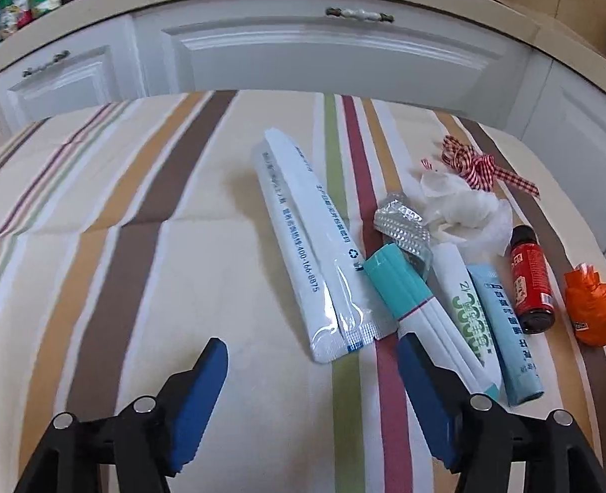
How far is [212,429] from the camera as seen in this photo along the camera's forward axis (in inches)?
4.08

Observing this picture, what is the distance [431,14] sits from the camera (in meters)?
0.41

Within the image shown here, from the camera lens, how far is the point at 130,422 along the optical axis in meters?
0.06

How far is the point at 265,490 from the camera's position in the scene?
8.9cm

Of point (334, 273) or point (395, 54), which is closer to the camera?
point (334, 273)

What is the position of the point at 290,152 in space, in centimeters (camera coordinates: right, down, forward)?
(-0.7, -5.5, 17.2)

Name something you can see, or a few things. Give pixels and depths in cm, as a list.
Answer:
- teal-and-white wrapper [412,309]: 12.0 cm

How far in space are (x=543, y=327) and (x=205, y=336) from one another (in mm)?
175

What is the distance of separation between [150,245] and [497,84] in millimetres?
733

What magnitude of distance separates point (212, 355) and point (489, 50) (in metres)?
0.71

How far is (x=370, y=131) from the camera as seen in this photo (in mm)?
260

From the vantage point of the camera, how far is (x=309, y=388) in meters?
0.12

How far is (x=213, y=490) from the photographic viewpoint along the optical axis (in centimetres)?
8.7

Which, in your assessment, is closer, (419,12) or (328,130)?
(328,130)

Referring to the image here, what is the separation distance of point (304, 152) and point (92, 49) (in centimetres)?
50.3

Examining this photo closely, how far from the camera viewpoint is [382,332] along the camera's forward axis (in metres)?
0.13

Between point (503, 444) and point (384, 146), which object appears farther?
point (384, 146)

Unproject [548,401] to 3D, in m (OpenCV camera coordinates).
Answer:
(0.129, 0.079, 0.106)
